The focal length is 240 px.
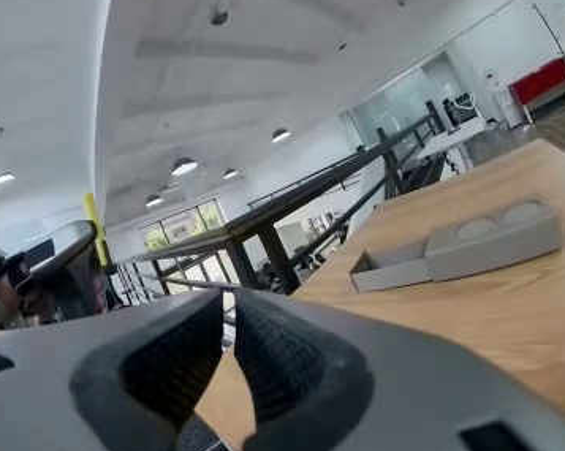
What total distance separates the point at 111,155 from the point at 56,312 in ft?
7.97

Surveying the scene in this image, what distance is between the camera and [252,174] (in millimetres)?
7214

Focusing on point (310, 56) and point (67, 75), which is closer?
point (67, 75)

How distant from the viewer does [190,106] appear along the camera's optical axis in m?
3.68

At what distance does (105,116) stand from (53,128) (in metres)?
2.52

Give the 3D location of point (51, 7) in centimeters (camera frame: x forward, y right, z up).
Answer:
(90.3, -193.3, 181.5)

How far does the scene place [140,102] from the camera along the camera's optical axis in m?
3.05

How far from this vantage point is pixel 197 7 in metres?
1.91

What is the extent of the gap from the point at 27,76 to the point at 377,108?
22.467 ft

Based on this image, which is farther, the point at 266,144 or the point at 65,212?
the point at 266,144

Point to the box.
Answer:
(455,247)

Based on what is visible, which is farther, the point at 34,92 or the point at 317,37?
the point at 317,37

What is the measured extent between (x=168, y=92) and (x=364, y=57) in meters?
4.11

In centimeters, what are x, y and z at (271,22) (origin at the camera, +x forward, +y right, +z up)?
(281.3, -3.0, 297.6)

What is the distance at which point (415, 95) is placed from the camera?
194.94 inches

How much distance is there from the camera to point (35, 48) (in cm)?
115.0

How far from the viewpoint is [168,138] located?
441.9 centimetres

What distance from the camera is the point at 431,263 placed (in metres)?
0.42
